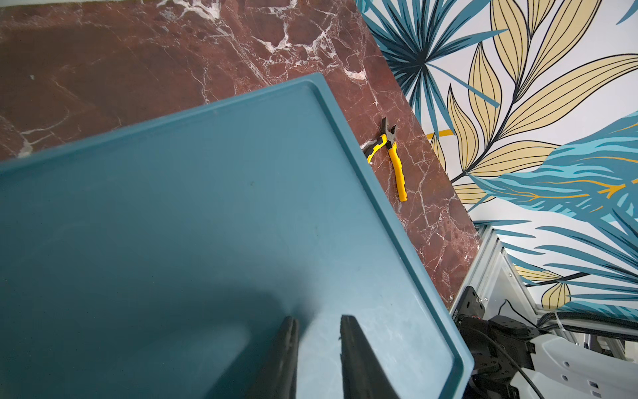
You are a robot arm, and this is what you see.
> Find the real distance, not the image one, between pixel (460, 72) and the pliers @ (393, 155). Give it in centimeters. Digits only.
26.0
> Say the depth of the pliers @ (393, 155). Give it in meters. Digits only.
0.486
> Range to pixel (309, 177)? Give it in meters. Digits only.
0.122
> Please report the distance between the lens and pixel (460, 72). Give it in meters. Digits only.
0.526
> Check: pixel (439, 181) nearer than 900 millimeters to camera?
Yes.
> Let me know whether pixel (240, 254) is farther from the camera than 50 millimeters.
Yes.
